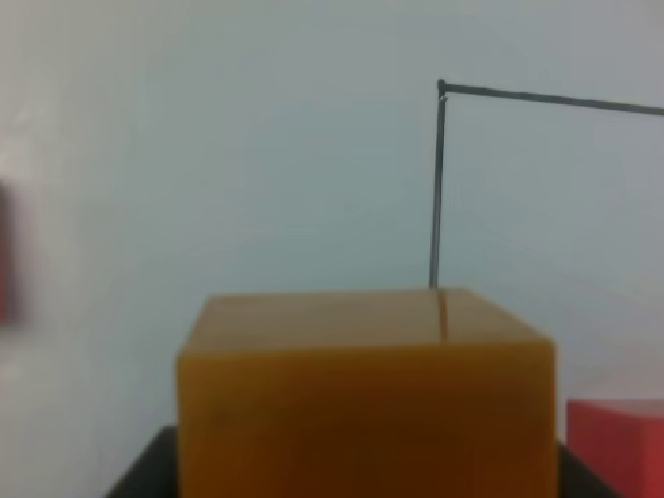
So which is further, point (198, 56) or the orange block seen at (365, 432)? Point (198, 56)
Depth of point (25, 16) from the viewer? 236 mm
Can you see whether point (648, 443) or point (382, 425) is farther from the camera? Point (648, 443)
